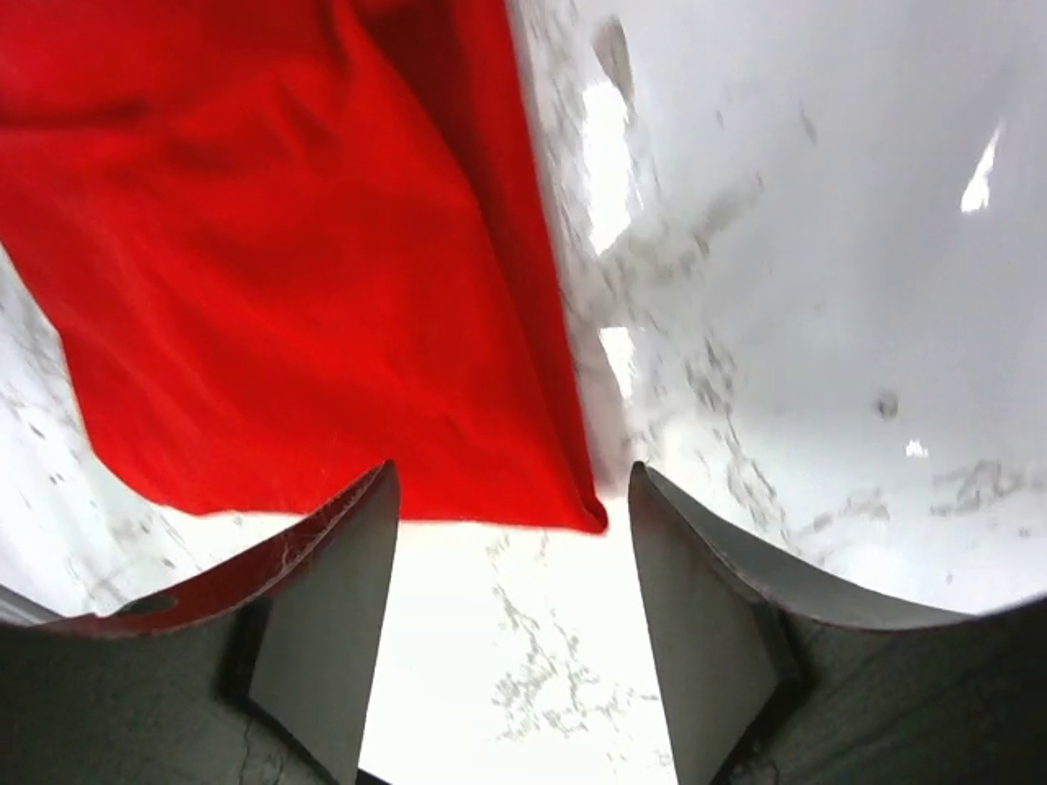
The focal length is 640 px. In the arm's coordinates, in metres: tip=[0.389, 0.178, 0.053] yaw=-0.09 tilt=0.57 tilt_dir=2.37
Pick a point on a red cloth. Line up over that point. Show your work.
Red cloth: pixel (274, 233)
Where the gripper would land: (570, 412)
Offset right in the image ~ -0.088 m
Offset up in the image ~ 0.042 m
Image right, in the arm's axes = (cos(yaw), sin(yaw)) = (cos(-0.09), sin(-0.09)) = (0.996, -0.090)
Image up, in the arm's axes = (-sin(yaw), cos(yaw)) = (0.090, 0.996)
Move = offset right * image right + offset up * image up = -0.088 * (0.996, -0.090) + 0.042 * (0.090, 0.996) = (-0.084, 0.050) m
Target = tip + move = (0.389, 0.178) + (-0.084, 0.050) = (0.305, 0.228) m
Length of the move = sqrt((-0.084)**2 + 0.050**2) = 0.098 m
Already lined up (within 0.02 m)? 0.098 >= 0.02, so no
